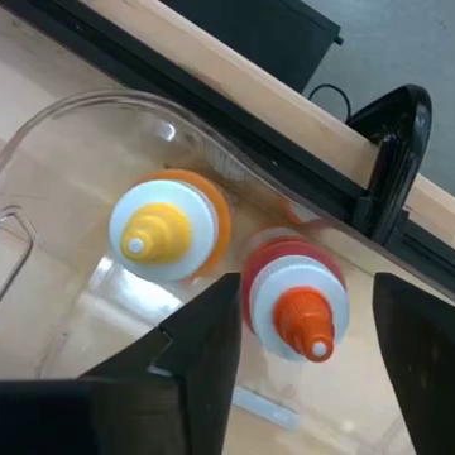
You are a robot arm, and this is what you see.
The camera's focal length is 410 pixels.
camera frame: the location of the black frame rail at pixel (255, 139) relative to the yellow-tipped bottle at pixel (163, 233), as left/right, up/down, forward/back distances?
right by 0.017 m, up by 0.041 m, forward by 0.091 m
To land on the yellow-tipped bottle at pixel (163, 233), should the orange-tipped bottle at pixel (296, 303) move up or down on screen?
up
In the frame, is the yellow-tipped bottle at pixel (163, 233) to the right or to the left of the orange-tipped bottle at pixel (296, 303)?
left
